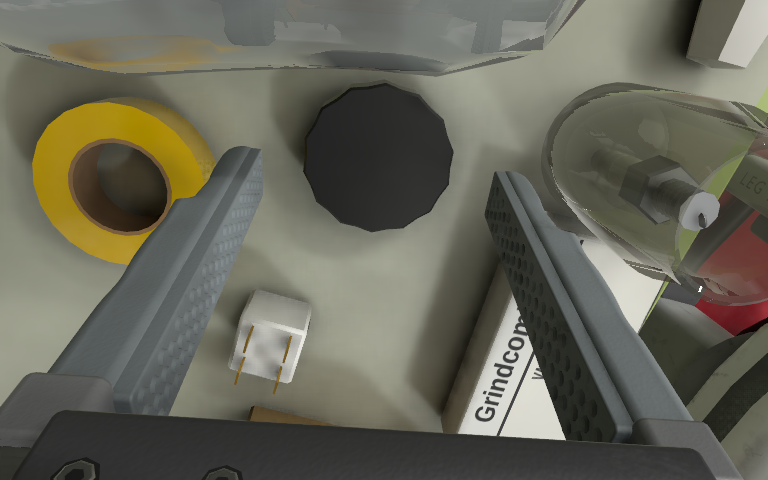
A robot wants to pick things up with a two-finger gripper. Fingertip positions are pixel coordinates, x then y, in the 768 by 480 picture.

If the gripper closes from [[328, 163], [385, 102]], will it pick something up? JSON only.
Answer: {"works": false, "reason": "too_narrow"}

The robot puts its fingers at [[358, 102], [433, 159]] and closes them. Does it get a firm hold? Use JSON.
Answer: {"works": false, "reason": "too_narrow"}

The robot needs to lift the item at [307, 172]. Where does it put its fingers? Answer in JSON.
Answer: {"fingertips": [[279, 160], [476, 146]]}

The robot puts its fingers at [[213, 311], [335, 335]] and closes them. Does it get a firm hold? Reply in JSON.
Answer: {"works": true}

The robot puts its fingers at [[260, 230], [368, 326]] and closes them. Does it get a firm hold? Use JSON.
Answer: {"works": false, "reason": "misses"}

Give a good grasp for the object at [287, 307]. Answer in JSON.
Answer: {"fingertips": [[217, 314], [327, 343]]}

